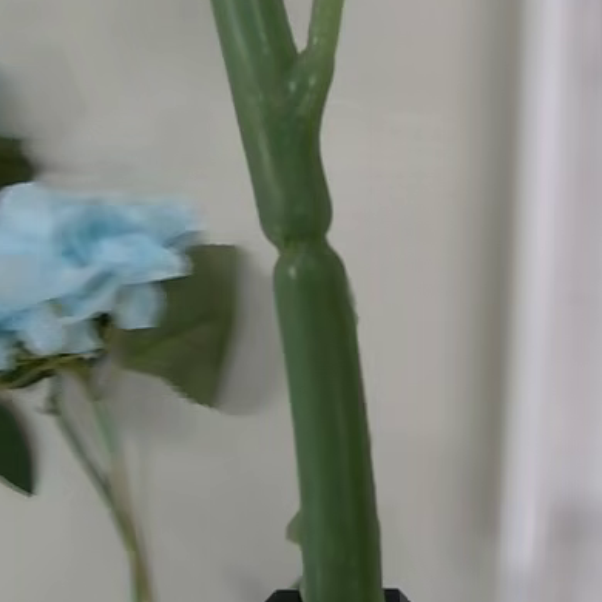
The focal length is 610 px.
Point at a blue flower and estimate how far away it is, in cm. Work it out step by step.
Pixel: (36, 267)
Endpoints: (81, 196), (81, 352)
Size in the image = 352 − 196 = 156 px
True size ≈ 7.7 cm
Depth = focal length × true size ÷ size in the image = 610 × 7.7 ÷ 156 = 30.1 cm
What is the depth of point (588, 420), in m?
0.242
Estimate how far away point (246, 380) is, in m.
0.316
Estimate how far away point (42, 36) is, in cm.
34.5
